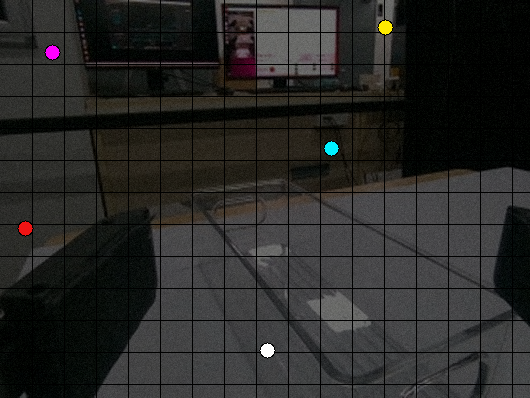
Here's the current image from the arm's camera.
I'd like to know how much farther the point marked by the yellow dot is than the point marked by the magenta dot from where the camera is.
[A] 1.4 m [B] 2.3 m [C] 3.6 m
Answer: [A]
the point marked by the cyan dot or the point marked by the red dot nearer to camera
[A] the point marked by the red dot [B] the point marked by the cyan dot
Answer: [A]
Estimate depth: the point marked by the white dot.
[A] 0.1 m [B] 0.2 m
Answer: [B]
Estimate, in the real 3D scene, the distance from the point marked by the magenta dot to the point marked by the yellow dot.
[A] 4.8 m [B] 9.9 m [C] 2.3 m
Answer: [C]
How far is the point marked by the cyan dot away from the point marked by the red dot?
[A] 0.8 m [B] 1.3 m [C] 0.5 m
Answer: [B]
